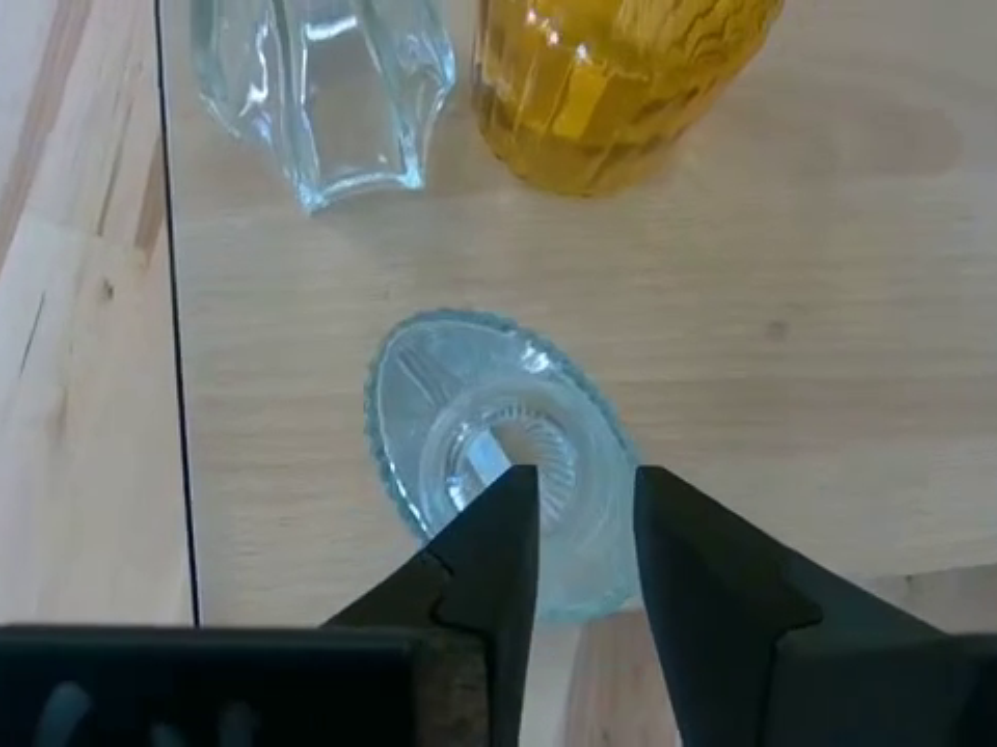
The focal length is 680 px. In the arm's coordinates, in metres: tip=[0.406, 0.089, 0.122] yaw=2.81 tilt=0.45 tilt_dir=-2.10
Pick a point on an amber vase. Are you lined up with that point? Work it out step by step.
Amber vase: at (593, 86)
Going straight down, the gripper lands at: (542, 472)
Error right in the image: about 0.004 m
Error up in the image: about 0.081 m
Image right, in the arm's axes = (cos(yaw), sin(yaw)) = (cos(2.81), sin(2.81)) = (-0.946, 0.326)
Image up, in the arm's axes = (-sin(yaw), cos(yaw)) = (-0.326, -0.946)
Move = error right * image right + error up * image up = 0.004 * (-0.946, 0.326) + 0.081 * (-0.326, -0.946) = (-0.030, -0.075) m
Goal = tip + move = (0.406, 0.089) + (-0.030, -0.075) = (0.376, 0.014) m
Distance to move = sqrt((-0.030)^2 + (-0.075)^2) = 0.081 m
Lined up (within 0.02 m)? 0.081 >= 0.02, so no
